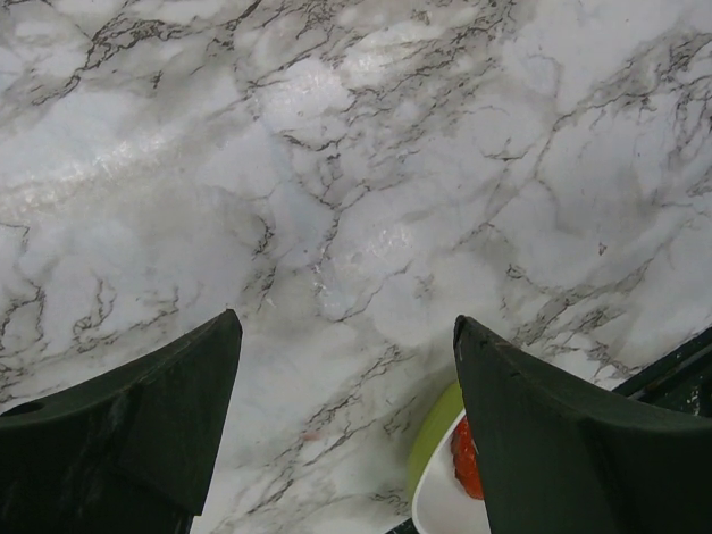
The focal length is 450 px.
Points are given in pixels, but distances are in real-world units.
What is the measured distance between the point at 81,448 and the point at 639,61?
13.17 inches

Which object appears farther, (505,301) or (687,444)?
(505,301)

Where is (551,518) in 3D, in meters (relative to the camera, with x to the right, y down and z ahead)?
(0.033, 0.042, 0.073)

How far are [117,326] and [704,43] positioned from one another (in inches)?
15.17

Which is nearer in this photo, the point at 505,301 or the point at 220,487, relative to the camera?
the point at 220,487

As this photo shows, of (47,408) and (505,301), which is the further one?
(505,301)

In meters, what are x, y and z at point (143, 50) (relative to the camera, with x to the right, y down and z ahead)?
(-0.090, -0.092, 0.189)

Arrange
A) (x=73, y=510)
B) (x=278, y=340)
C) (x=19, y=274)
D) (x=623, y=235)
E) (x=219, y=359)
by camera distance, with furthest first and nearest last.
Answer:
(x=623, y=235), (x=278, y=340), (x=19, y=274), (x=219, y=359), (x=73, y=510)

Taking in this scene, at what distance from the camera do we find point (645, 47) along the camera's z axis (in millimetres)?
269

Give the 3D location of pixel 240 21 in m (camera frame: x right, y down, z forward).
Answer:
(-0.052, -0.110, 0.198)

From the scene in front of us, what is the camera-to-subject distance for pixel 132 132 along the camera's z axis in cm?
19.4

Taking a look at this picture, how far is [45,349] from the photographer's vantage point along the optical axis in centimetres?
20.0

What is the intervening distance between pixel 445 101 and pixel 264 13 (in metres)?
0.100

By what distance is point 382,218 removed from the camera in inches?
9.37

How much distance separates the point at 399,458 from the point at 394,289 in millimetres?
109

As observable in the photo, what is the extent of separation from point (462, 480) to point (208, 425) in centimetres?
20.1

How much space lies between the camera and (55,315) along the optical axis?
0.198 m

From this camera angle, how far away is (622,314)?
0.308 metres

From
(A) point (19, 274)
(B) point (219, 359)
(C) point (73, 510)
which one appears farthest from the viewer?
(A) point (19, 274)

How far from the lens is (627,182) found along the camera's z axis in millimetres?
286

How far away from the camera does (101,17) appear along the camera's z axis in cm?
18.2

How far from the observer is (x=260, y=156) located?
0.212 metres

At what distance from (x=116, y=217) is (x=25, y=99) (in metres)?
0.056
